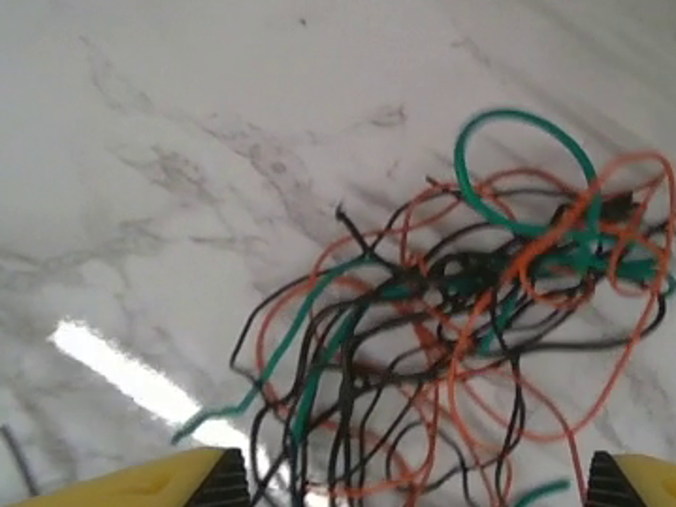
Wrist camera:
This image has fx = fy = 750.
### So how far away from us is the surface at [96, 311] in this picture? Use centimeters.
28.9

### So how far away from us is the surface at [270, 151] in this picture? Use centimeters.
27.4

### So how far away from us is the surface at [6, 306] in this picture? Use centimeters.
29.3

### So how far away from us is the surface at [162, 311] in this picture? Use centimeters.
28.6

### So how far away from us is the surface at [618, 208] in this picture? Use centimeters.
25.5

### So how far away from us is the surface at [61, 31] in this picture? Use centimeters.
27.9

